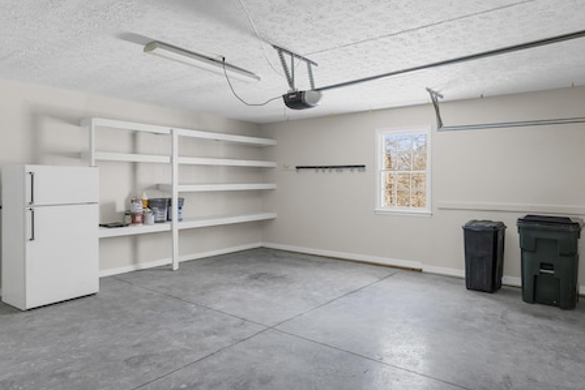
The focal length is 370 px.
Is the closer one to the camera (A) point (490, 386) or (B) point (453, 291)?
(A) point (490, 386)

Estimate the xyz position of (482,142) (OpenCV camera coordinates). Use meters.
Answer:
(2.73, -0.75, 5.01)

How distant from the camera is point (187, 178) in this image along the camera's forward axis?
267 inches

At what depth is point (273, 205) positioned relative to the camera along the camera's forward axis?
7811 millimetres

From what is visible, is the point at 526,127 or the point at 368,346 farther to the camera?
the point at 526,127

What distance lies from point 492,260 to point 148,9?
4.52 metres

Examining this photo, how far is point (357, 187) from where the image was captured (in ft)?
21.2

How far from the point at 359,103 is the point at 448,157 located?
1.58m

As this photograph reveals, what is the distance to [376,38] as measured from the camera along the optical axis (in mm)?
3096

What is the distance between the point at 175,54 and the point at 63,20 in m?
0.84

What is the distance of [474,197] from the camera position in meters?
5.09

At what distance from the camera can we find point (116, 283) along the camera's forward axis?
5.34m

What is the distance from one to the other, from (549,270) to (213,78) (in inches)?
176

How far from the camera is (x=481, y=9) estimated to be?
2.50m

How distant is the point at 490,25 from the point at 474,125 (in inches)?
93.3

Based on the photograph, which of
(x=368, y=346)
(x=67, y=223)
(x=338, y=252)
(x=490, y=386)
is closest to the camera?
(x=490, y=386)

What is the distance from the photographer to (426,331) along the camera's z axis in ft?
11.0

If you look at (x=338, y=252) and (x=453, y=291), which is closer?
(x=453, y=291)

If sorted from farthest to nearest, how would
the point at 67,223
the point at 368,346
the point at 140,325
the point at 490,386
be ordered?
the point at 67,223 > the point at 140,325 > the point at 368,346 > the point at 490,386

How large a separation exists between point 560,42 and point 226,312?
163 inches

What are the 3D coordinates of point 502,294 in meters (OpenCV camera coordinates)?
(2.66, 1.25, 4.42)

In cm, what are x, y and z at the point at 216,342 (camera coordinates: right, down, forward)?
(-65, 129, 332)

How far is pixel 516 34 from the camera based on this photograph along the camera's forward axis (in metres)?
2.88
